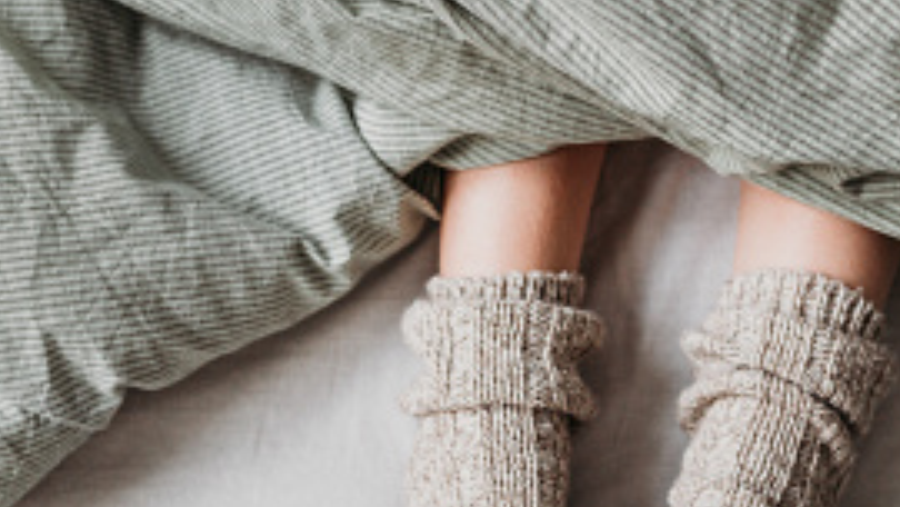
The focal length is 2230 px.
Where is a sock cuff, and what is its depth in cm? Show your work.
Location: (791, 345)
Edges: (685, 345), (891, 351)
Span in pixels = √((891 - 685)² + (351 - 345)²) = 206 px
True span ≈ 10.7 cm
Distance = focal length × true span / span in pixels = 2230 × 10.7 / 206 = 115.8 cm
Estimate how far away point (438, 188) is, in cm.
122.4
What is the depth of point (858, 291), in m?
1.16
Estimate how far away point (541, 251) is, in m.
1.20
